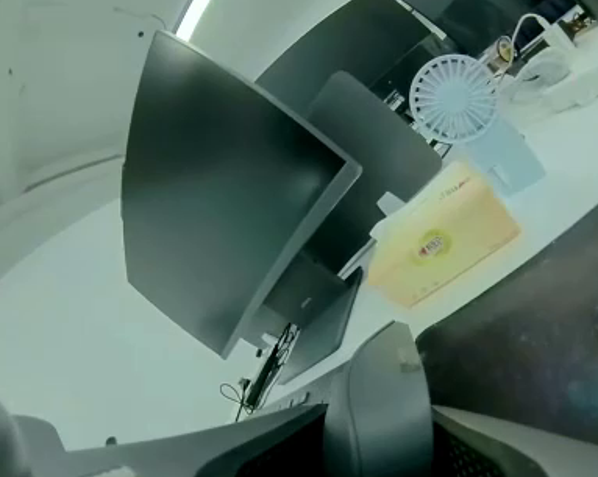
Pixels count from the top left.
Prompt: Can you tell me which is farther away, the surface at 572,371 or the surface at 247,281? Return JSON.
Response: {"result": "surface at 247,281"}

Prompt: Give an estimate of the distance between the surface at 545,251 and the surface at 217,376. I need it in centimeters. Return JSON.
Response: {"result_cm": 164.0}

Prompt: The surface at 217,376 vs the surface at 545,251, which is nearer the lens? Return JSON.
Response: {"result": "surface at 545,251"}

